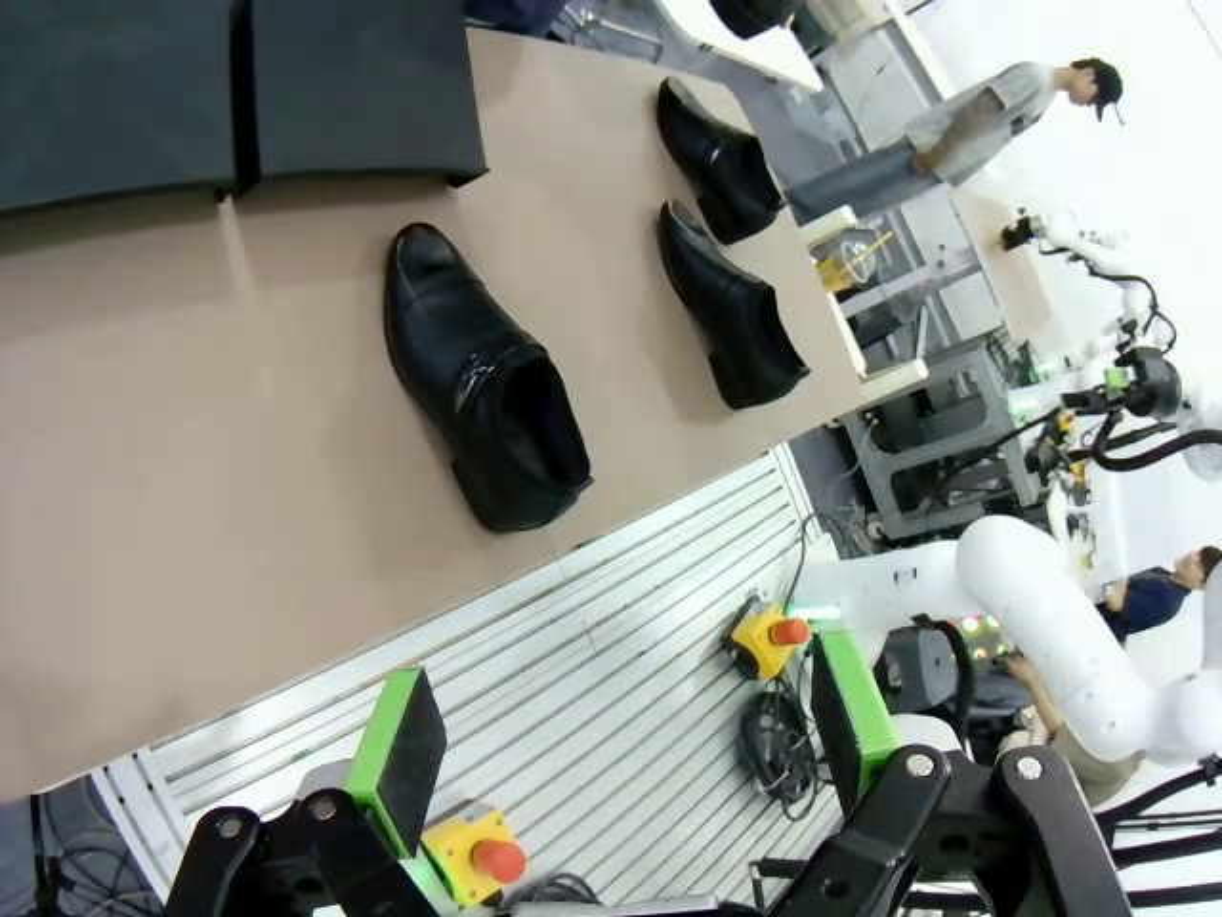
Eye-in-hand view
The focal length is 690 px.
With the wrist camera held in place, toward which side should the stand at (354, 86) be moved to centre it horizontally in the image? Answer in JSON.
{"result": "right"}
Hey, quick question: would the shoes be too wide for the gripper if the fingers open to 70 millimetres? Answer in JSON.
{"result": true}
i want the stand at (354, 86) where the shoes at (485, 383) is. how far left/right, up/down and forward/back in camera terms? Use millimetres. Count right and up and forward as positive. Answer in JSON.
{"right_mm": 115, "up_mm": -243, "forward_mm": 27}
